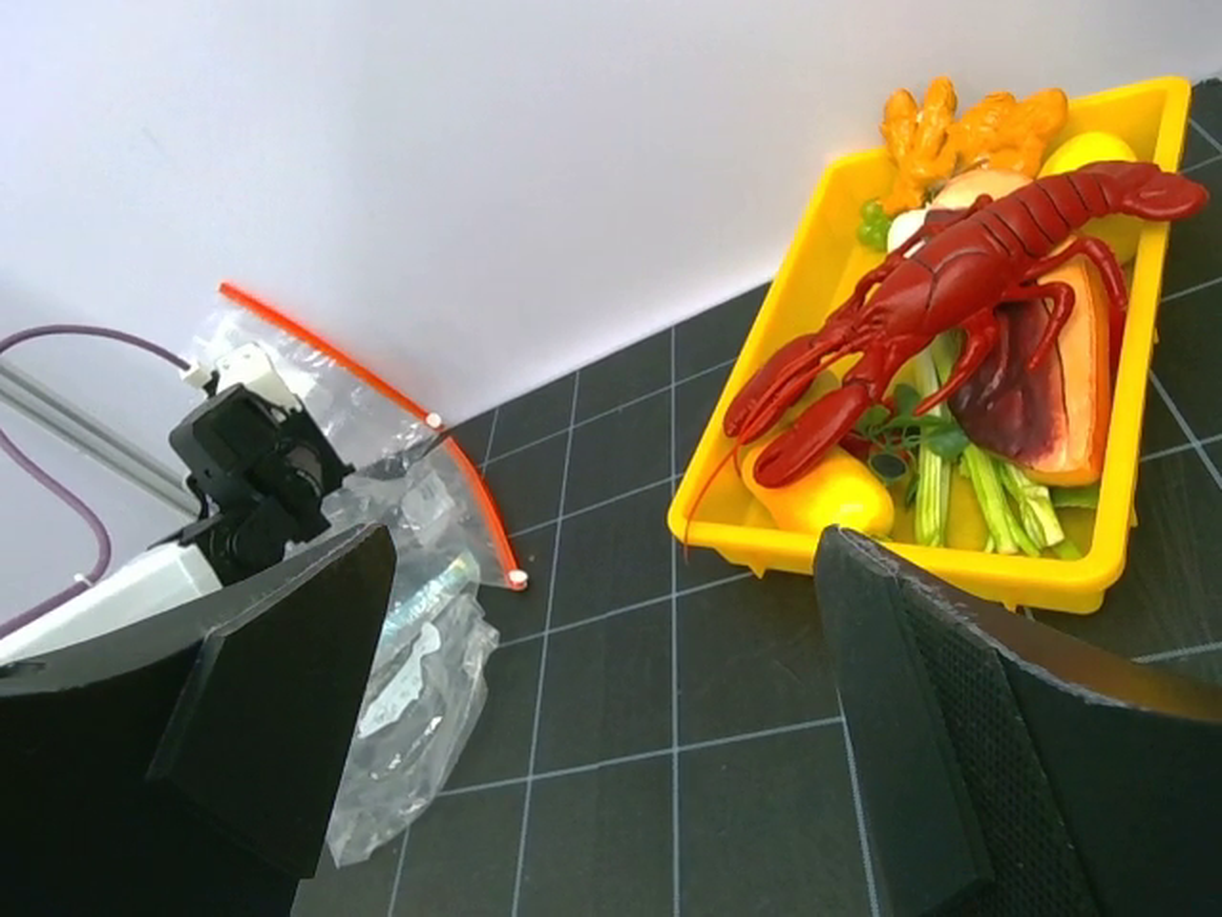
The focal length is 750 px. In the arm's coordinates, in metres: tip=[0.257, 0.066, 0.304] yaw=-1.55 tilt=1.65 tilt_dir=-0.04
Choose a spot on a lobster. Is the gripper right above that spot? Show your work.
Lobster: pixel (982, 258)
Going straight down, the gripper lands at: (977, 906)
Error right in the image: about 0.122 m
Error up in the image: about 0.270 m
Image right, in the arm's axes = (cos(yaw), sin(yaw)) = (cos(-1.55), sin(-1.55)) = (0.021, -1.000)
Image up, in the arm's axes = (-sin(yaw), cos(yaw)) = (1.000, 0.021)
Move = error right * image right + error up * image up = 0.122 * (0.021, -1.000) + 0.270 * (1.000, 0.021) = (0.273, -0.116) m
Target = tip + move = (0.257, 0.066) + (0.273, -0.116) = (0.530, -0.050) m
Length of the move = sqrt(0.273^2 + (-0.116)^2) = 0.297 m
Lined up (within 0.02 m)? 0.297 >= 0.02, so no
